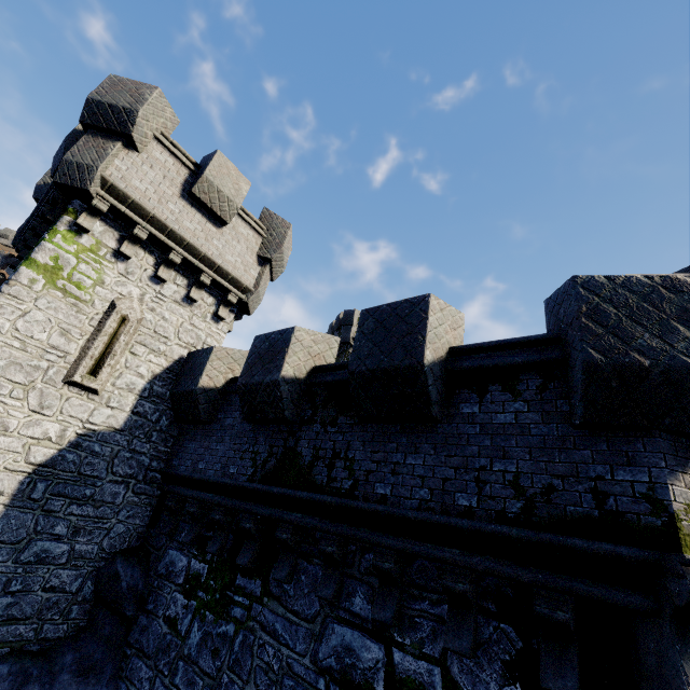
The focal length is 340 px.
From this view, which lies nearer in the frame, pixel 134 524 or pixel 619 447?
pixel 619 447

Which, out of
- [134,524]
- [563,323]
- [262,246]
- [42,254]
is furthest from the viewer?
[262,246]

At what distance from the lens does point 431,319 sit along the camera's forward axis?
519cm

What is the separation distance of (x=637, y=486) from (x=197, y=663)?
738cm

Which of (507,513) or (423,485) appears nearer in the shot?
(507,513)

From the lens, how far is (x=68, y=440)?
7.53 m

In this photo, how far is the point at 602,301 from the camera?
13.4 feet

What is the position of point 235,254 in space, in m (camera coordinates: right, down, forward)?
(-3.53, -2.90, 11.12)

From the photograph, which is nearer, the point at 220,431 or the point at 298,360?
the point at 298,360

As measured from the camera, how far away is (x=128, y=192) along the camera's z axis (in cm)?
872

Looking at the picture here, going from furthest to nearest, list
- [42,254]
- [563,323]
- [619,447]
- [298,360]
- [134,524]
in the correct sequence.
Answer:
[134,524] > [42,254] > [298,360] > [563,323] > [619,447]

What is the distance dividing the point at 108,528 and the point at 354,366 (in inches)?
281

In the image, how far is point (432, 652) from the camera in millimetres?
4168

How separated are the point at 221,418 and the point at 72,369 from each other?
3.40 metres

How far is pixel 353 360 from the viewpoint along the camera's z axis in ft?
18.5

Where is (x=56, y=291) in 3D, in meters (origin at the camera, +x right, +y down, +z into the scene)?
(-6.46, -1.20, 7.73)

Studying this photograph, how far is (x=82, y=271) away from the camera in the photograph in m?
8.17

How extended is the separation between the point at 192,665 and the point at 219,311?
27.1 ft

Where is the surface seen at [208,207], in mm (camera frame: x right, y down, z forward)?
(-4074, -4106, 10305)

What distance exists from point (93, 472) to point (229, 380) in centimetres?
353

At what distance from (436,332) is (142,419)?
7.68 metres

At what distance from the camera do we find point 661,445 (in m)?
3.49

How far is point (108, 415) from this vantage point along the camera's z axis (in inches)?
322
